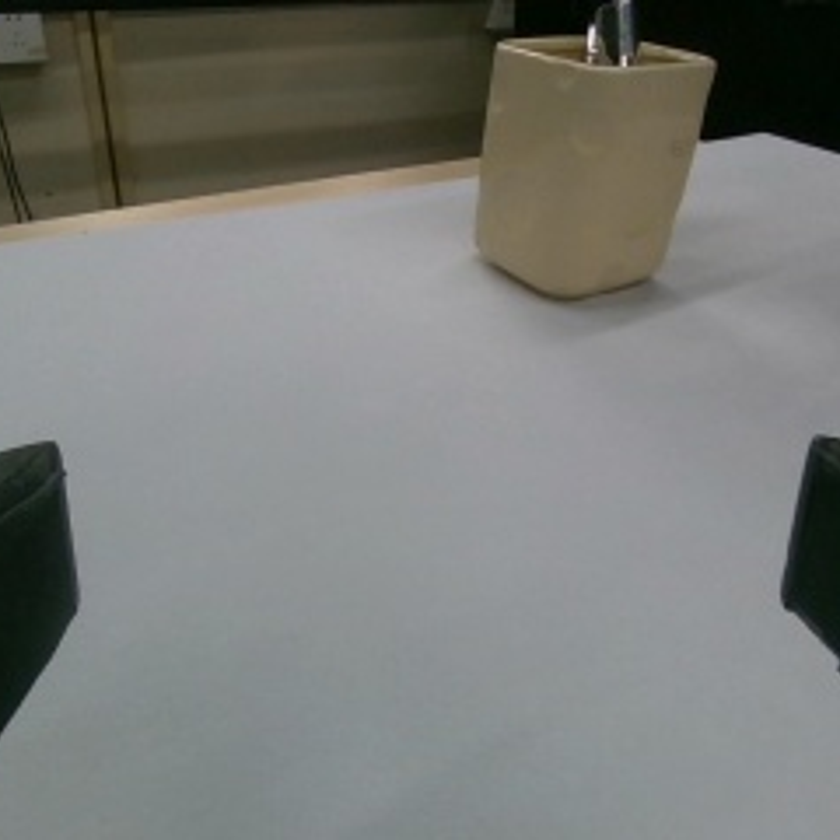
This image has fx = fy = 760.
Prompt: I'd like to know the width of the cup.
Options: 16.1 cm | 27.0 cm | 45.4 cm | 9.6 cm
Response: 9.6 cm

